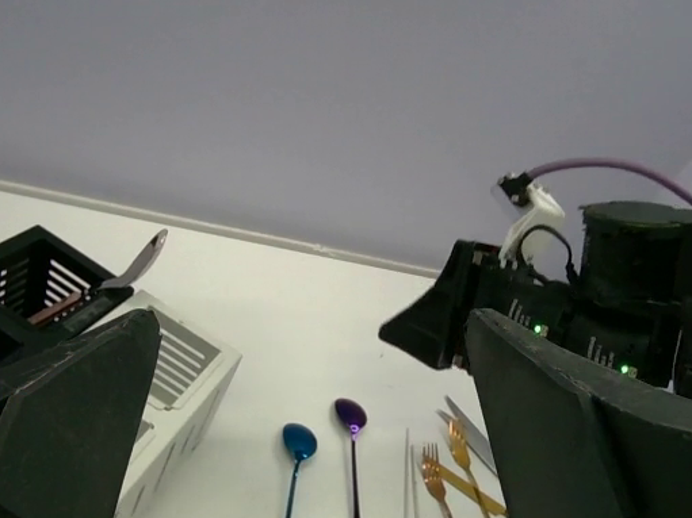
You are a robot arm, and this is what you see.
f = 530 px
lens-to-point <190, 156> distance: 28 inches.
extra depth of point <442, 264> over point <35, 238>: 21 inches.
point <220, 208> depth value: 31 inches.
